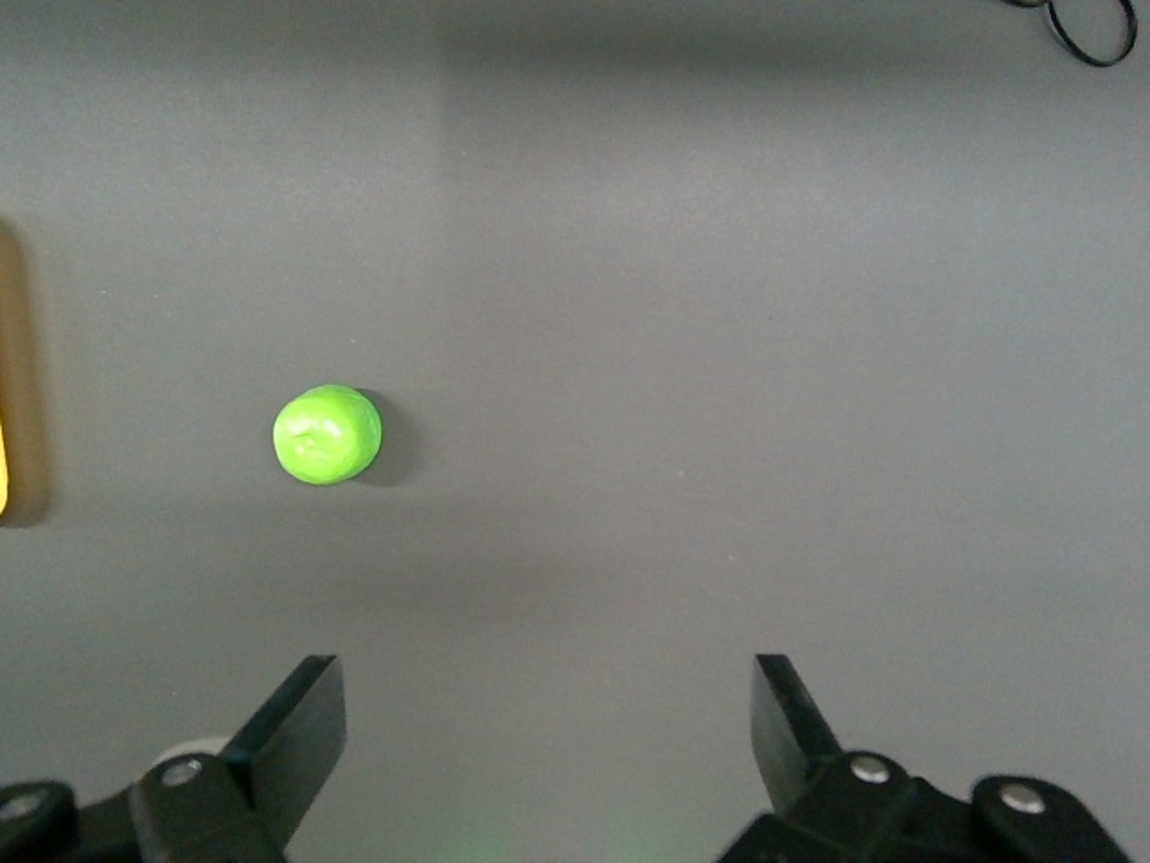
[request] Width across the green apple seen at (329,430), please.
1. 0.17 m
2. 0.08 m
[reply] 2
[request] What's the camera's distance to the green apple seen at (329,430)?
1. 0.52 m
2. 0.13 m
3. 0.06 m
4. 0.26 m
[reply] 1
